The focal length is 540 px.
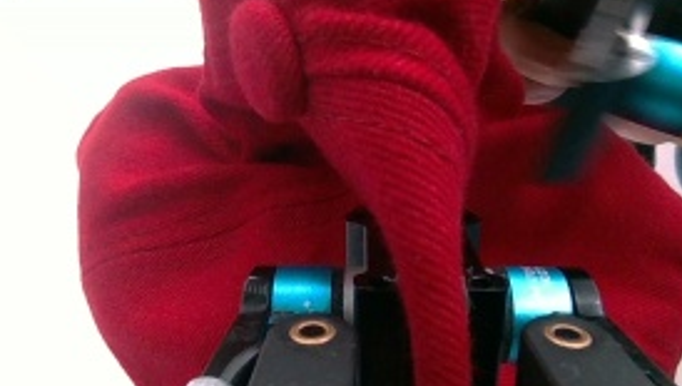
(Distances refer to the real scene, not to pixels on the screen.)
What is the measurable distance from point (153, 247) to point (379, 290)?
6.5 cm

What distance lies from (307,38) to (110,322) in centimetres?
8.5

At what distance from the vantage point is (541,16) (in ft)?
0.560

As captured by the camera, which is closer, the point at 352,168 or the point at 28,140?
the point at 352,168

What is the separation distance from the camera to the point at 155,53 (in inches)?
19.08

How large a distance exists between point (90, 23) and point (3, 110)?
15.6cm

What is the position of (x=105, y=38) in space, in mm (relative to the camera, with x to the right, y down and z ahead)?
(-207, -136, 489)

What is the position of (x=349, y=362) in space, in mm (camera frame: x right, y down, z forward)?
(1, 21, 66)

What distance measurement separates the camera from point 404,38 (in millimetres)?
79

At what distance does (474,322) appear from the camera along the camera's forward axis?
3.30 inches

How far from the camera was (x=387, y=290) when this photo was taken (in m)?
0.083

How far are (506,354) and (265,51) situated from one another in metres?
0.060

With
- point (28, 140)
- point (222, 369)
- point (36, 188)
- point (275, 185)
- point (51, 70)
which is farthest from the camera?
point (51, 70)

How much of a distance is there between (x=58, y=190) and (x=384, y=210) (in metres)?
0.312

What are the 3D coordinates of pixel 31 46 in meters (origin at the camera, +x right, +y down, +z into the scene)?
(-0.255, -0.121, 0.457)

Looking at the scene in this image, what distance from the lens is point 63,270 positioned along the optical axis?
289mm

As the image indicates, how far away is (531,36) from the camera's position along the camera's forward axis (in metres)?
0.172

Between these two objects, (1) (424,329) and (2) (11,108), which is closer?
(1) (424,329)

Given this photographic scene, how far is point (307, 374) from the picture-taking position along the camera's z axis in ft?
0.209

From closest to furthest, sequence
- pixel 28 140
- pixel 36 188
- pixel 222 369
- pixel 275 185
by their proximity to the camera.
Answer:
pixel 222 369 < pixel 275 185 < pixel 36 188 < pixel 28 140

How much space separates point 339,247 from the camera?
120mm

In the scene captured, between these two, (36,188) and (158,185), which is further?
(36,188)

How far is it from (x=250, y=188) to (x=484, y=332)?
6.4 cm
